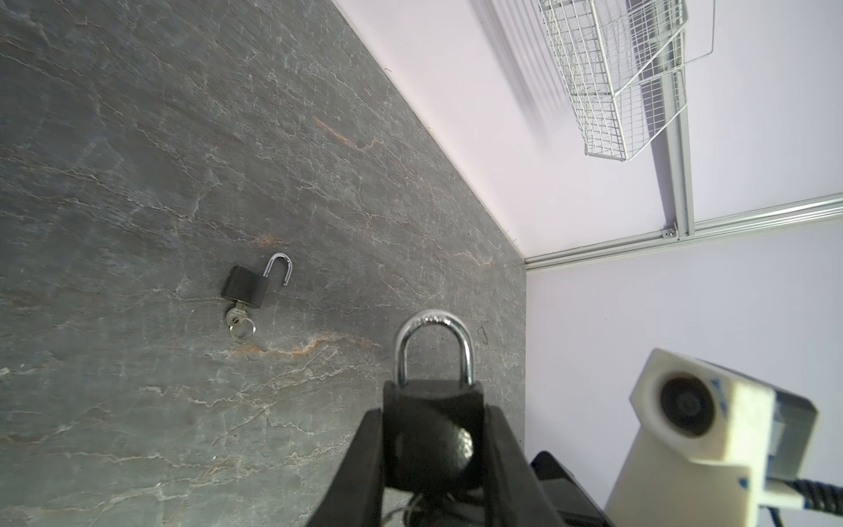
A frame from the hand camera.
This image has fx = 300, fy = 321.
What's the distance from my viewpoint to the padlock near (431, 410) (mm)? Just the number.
88
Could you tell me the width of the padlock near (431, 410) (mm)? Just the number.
31
